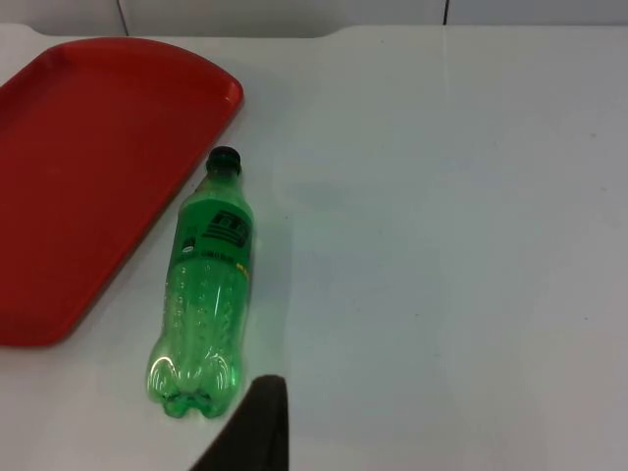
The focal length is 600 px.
> Which one is closer up, the spot at (119, 164) or the label @ (218, 235)?
the label @ (218, 235)
> Guess how far the spot at (467, 276) is from the lens.
48.3 cm
> Camera distance of the spot at (245, 346)?
45.0 cm
> What distance is the spot at (169, 341) from the camera at?
40.6 cm
> How far back from the lens is the spot at (412, 440)?
39.9 cm
> What's the z-distance of the spot at (342, 267) from the camera?
49.5 cm
> Report the point-to-point distance between the label @ (218, 235) and the spot at (412, 440).
20.0 cm
